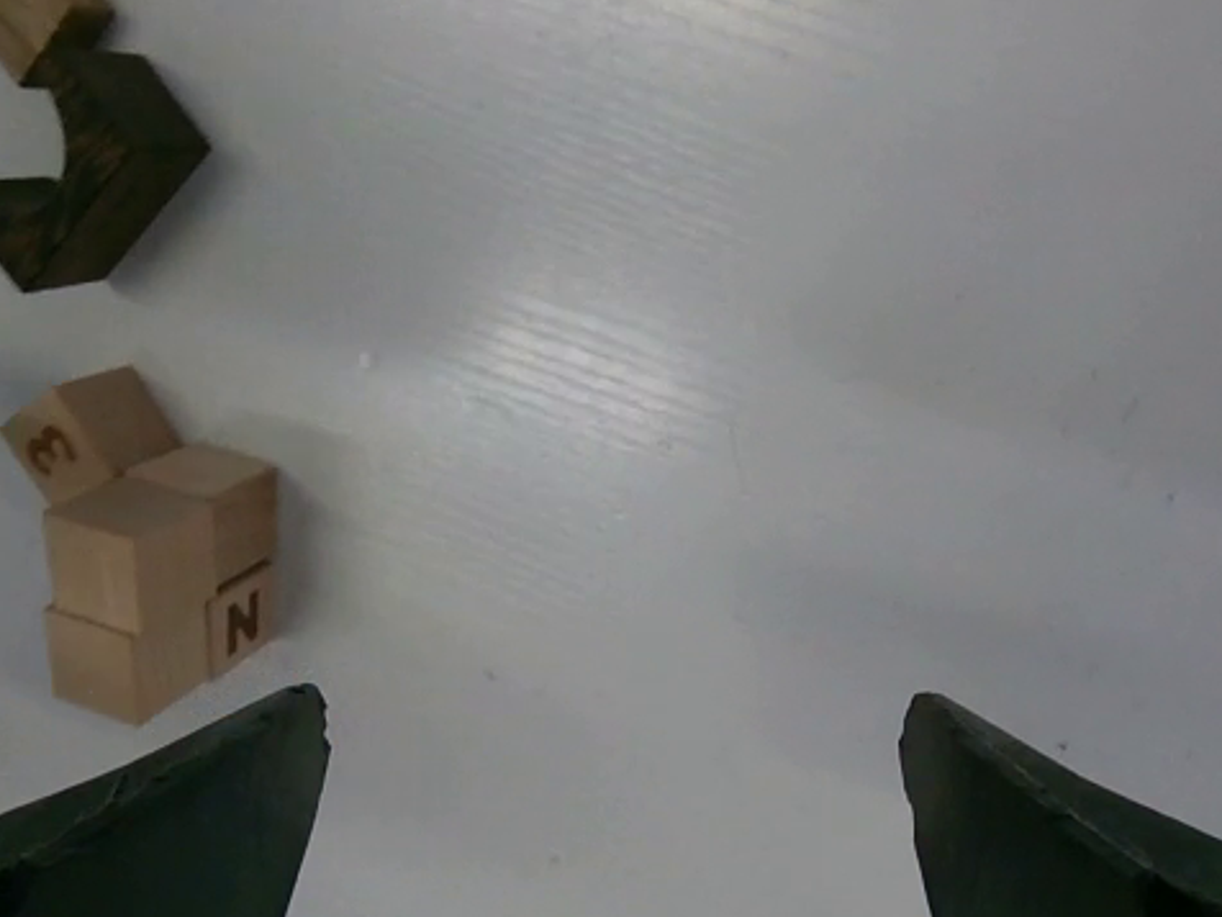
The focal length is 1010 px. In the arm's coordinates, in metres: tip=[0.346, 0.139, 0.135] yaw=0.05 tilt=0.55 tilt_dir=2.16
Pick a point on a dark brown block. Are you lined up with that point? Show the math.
Dark brown block: at (57, 232)
Spot straight below the gripper: (779, 475)
Offset right in the image: about -0.184 m
Offset up in the image: about 0.058 m
Image right, in the arm's axes = (cos(yaw), sin(yaw)) = (cos(0.05), sin(0.05)) = (0.999, 0.050)
Image up, in the arm's axes = (-sin(yaw), cos(yaw)) = (-0.050, 0.999)
Move = offset right * image right + offset up * image up = -0.184 * (0.999, 0.050) + 0.058 * (-0.050, 0.999) = (-0.187, 0.049) m
Target = tip + move = (0.346, 0.139) + (-0.187, 0.049) = (0.159, 0.188) m
Length of the move = sqrt((-0.187)^2 + 0.049^2) = 0.193 m
Lined up (within 0.02 m)? 0.193 >= 0.02, so no
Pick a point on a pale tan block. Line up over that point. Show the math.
Pale tan block: at (116, 674)
Spot straight below the gripper: (779, 475)
Offset right in the image: about -0.167 m
Offset up in the image: about -0.053 m
Image right, in the arm's axes = (cos(yaw), sin(yaw)) = (cos(0.05), sin(0.05)) = (0.999, 0.050)
Image up, in the arm's axes = (-sin(yaw), cos(yaw)) = (-0.050, 0.999)
Move = offset right * image right + offset up * image up = -0.167 * (0.999, 0.050) + (-0.053) * (-0.050, 0.999) = (-0.164, -0.061) m
Target = tip + move = (0.346, 0.139) + (-0.164, -0.061) = (0.182, 0.078) m
Length of the move = sqrt((-0.164)^2 + (-0.061)^2) = 0.175 m
Lined up before the move (within 0.02 m)? 0.175 >= 0.02, so no
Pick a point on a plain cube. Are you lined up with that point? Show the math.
Plain cube: at (132, 545)
Spot straight below the gripper: (779, 475)
Offset right in the image: about -0.152 m
Offset up in the image: about -0.014 m
Image right, in the arm's axes = (cos(yaw), sin(yaw)) = (cos(0.05), sin(0.05)) = (0.999, 0.050)
Image up, in the arm's axes = (-sin(yaw), cos(yaw)) = (-0.050, 0.999)
Move = offset right * image right + offset up * image up = -0.152 * (0.999, 0.050) + (-0.014) * (-0.050, 0.999) = (-0.151, -0.022) m
Target = tip + move = (0.346, 0.139) + (-0.151, -0.022) = (0.195, 0.117) m
Length of the move = sqrt((-0.151)^2 + (-0.022)^2) = 0.153 m
Lined up (within 0.02 m)? 0.153 >= 0.02, so no
